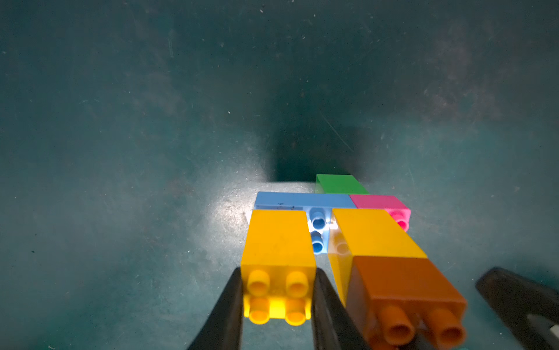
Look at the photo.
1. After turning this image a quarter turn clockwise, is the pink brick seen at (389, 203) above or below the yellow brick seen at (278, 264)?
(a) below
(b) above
a
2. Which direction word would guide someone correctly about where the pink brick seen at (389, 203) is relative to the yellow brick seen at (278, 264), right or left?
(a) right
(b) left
a
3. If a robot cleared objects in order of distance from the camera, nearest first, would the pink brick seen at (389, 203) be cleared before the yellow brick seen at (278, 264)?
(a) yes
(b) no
b
